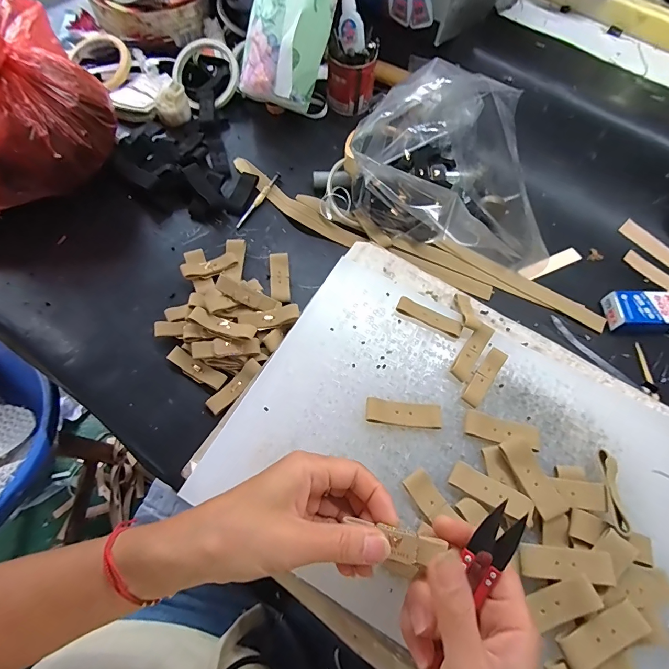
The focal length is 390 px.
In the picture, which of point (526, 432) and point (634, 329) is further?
point (634, 329)

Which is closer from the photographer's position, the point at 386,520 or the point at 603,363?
the point at 386,520

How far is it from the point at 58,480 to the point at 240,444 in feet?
3.120

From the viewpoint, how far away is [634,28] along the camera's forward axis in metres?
0.540

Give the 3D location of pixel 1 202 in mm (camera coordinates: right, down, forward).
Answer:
(-361, -144, 421)

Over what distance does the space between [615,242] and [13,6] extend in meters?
0.749

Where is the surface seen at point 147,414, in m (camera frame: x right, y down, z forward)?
(-0.172, 0.074, 0.358)

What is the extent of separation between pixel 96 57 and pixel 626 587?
2.775ft

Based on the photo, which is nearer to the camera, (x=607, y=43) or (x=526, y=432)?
(x=526, y=432)

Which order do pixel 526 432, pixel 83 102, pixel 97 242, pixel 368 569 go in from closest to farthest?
pixel 368 569
pixel 526 432
pixel 83 102
pixel 97 242

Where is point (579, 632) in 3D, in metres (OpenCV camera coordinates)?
(0.164, 0.200, 0.260)

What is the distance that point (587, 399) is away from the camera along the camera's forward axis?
0.341 meters

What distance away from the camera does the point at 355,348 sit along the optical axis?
13.80 inches

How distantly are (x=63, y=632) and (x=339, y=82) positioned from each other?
0.609 metres

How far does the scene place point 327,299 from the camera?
0.370m

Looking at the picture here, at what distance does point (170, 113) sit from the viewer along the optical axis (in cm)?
50.1

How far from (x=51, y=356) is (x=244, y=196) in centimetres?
27.0

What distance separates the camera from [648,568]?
11.14 inches

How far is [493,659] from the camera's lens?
196 millimetres

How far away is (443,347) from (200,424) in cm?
23.5

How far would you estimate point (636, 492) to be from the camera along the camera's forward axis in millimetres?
309

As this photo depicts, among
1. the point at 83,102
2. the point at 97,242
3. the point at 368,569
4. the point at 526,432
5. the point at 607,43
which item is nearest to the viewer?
the point at 368,569

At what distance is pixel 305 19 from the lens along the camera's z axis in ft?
1.397
